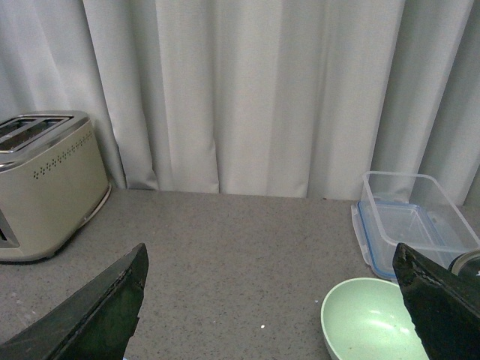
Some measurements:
How far should the hand move laterally to line up with the green bowl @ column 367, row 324? About 15.4 centimeters right, I think.
How far in the gripper's pointing direction does the green bowl lie beyond the fingertips? 16.1 centimeters forward.
